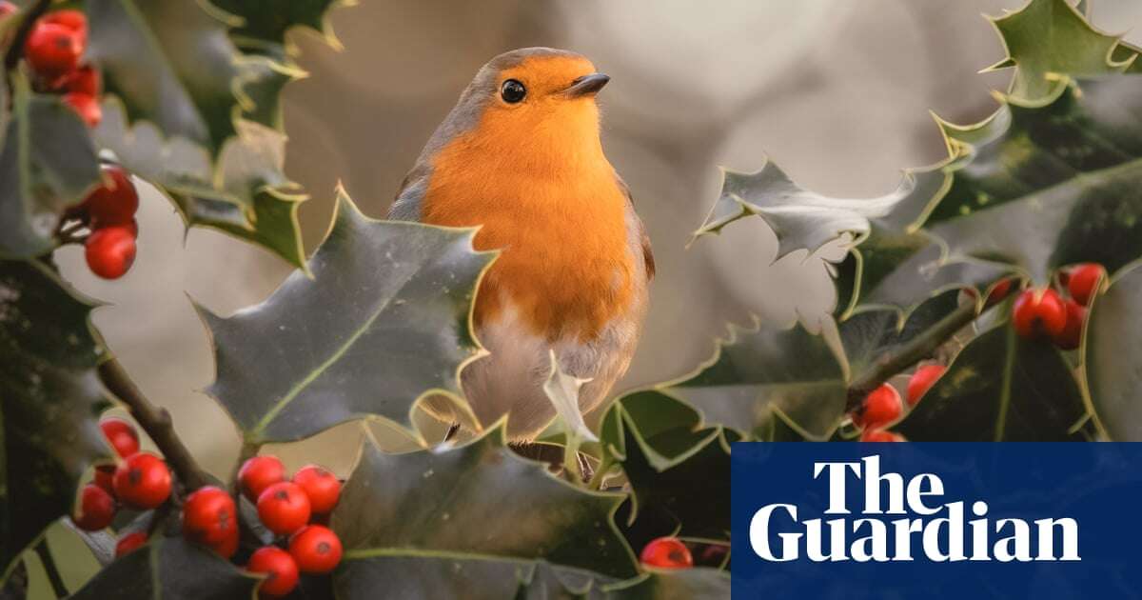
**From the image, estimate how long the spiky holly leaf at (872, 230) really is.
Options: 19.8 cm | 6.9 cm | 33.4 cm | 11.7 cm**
6.9 cm

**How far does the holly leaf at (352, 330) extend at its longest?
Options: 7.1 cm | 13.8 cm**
7.1 cm

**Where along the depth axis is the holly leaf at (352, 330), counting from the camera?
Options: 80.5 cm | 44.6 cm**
44.6 cm

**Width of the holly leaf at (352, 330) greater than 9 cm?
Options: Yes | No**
No

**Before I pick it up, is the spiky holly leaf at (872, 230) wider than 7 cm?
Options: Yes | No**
No

